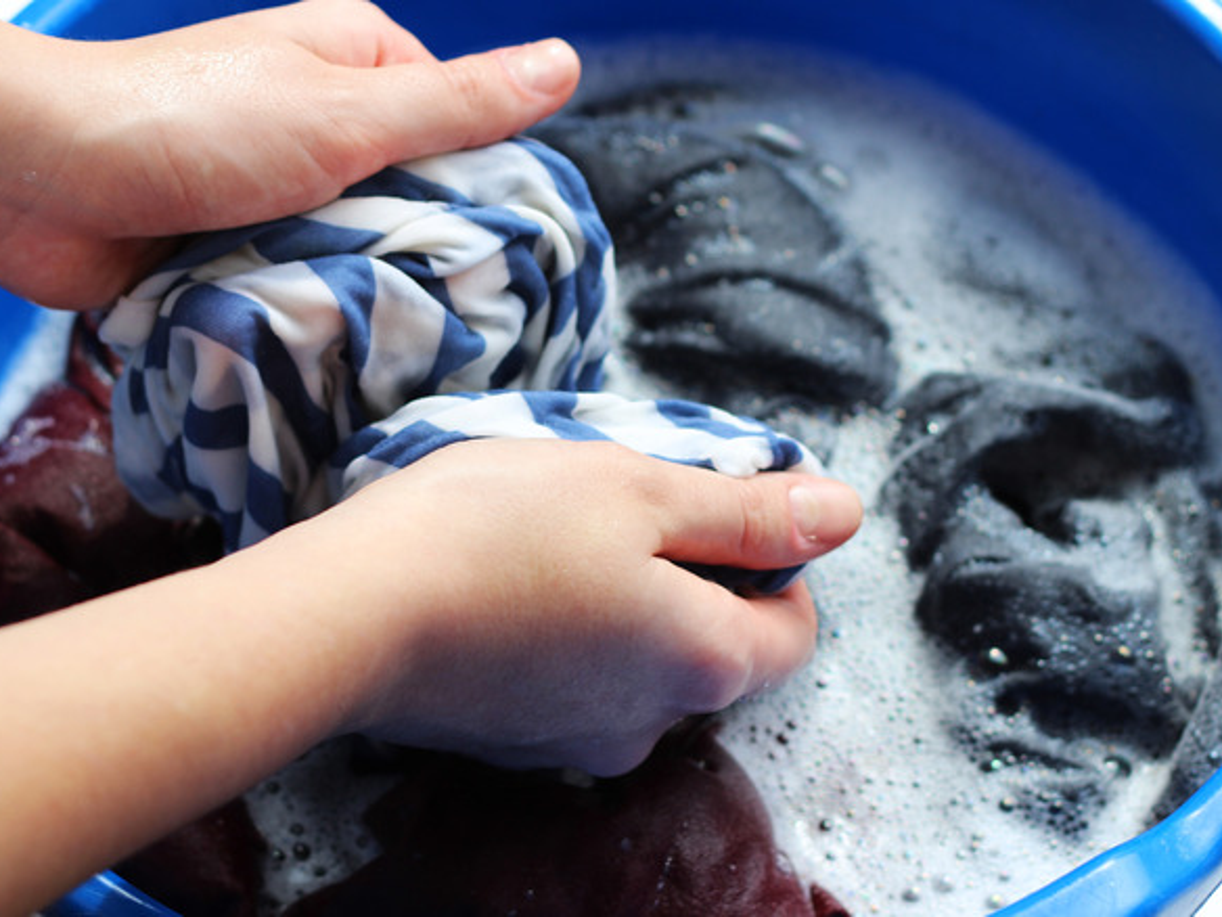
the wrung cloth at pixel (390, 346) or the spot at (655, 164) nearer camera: The wrung cloth at pixel (390, 346).
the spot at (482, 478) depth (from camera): 0.467 meters.
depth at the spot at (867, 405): 0.664 meters.
